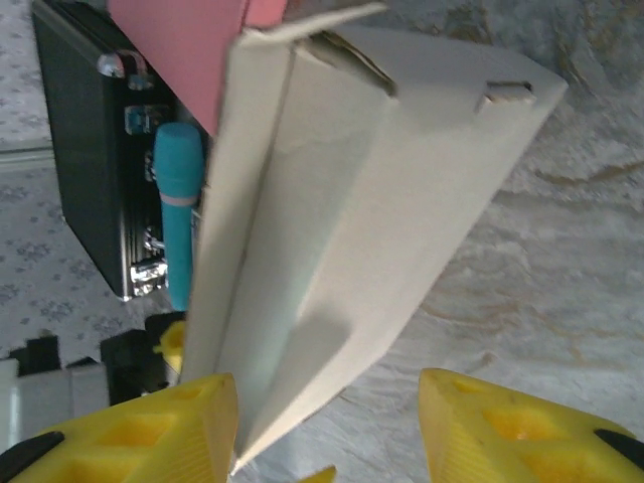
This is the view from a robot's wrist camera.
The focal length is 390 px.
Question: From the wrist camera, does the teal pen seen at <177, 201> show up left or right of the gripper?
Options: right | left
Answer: left

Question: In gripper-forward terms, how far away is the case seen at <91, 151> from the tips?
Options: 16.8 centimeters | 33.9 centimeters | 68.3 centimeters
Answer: 33.9 centimeters

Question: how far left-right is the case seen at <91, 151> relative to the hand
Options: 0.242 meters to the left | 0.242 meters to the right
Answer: 0.242 meters to the left

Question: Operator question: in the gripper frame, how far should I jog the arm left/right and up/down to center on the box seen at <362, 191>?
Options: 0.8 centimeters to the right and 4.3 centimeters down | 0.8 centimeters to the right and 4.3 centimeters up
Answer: 0.8 centimeters to the right and 4.3 centimeters up

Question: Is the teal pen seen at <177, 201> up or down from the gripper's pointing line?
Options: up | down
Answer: down

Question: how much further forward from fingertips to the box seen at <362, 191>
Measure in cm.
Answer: 1.8 centimeters

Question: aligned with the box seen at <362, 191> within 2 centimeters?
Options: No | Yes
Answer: No

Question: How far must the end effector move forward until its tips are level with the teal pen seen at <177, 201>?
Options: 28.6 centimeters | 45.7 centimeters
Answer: 28.6 centimeters

